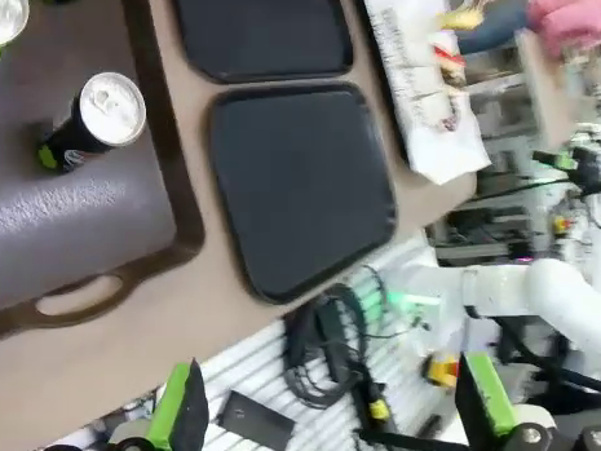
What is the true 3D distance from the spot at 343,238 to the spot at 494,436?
Around 58.7 cm, point to point.
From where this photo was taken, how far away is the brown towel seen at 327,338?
This photo doesn't show any brown towel.
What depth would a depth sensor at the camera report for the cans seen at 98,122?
29.3 cm.
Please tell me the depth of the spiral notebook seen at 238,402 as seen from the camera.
This photo doesn't show any spiral notebook.
